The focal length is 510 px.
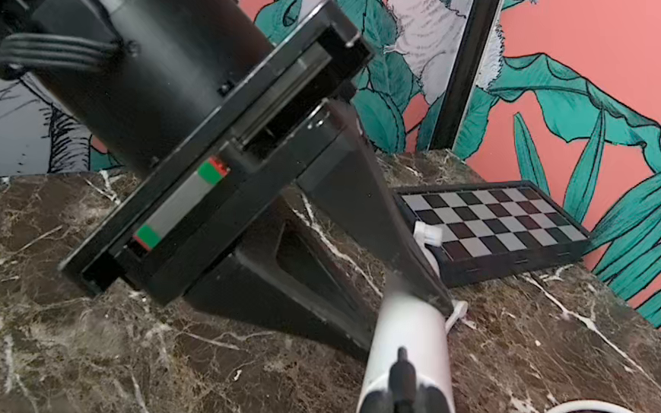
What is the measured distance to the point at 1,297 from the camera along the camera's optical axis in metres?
0.44

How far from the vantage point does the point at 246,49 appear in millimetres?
150

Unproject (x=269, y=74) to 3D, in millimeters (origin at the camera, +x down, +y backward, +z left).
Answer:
(-33, -135, 16)

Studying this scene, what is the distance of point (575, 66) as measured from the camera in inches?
25.44

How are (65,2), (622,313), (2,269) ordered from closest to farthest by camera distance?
(65,2) → (2,269) → (622,313)

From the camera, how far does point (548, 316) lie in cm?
54.7

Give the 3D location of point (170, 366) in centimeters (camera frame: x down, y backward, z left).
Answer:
(10.5, -41.7, 11.4)

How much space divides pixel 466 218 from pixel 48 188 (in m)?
0.44

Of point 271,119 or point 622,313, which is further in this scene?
point 622,313

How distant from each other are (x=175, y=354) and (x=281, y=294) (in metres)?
0.29

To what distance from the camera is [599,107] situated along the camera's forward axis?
626 millimetres

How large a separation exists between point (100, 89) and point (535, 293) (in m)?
0.54

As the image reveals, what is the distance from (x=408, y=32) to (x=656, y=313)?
1.565 feet

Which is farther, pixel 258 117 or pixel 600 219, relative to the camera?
pixel 600 219

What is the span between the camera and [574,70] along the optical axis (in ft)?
2.12

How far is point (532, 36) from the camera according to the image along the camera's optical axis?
0.70m

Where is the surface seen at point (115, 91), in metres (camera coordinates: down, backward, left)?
(-0.030, -0.144, 0.058)

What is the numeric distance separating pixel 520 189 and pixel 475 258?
7.92 inches

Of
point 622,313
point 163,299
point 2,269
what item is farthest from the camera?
point 622,313

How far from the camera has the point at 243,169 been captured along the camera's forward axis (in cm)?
14.2

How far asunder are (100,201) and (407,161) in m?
0.41

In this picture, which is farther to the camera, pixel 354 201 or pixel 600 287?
pixel 600 287

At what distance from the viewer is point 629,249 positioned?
620mm
